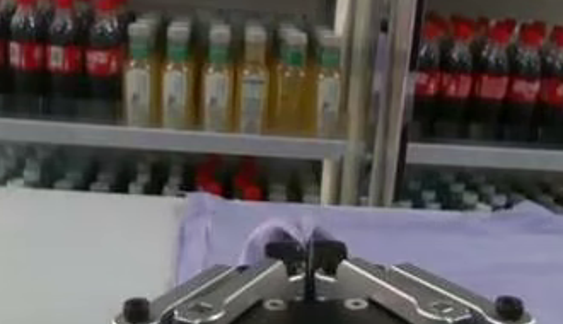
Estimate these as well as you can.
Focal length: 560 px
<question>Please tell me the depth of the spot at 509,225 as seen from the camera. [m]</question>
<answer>It's about 0.555 meters away.</answer>
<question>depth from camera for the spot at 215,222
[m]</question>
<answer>Its depth is about 0.502 meters.</answer>
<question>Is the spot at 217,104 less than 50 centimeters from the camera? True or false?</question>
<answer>False.</answer>
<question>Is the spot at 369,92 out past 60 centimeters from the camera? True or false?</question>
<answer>True.</answer>
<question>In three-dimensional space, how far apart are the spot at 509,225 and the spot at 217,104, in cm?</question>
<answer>Just about 63.8 centimeters.</answer>
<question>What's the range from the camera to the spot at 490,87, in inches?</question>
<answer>I'd estimate 43.9 inches.</answer>
